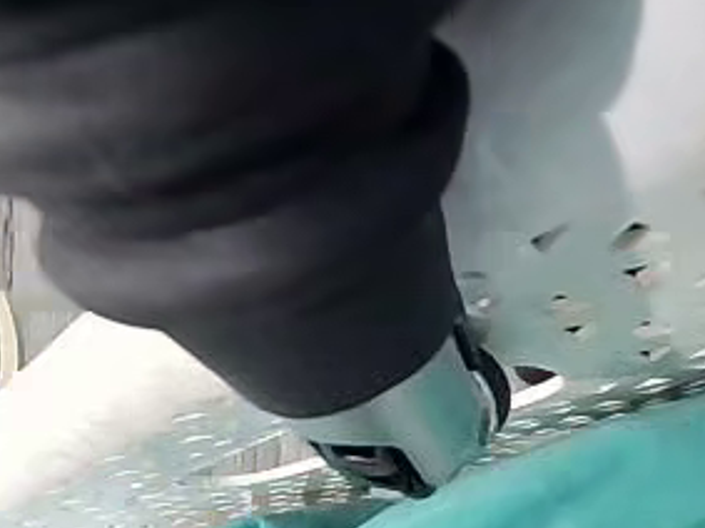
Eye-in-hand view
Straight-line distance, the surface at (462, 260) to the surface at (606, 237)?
0.6 inches.

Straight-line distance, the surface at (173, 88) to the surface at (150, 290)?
0.6 inches.

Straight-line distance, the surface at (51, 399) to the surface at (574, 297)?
3.2 inches.

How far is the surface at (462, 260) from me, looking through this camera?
3.2 inches.

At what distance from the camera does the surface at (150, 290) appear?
2.2 inches.

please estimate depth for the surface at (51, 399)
4.7 inches.

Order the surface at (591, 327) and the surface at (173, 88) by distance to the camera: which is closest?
The surface at (173, 88).

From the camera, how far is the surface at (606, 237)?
3.1 inches.

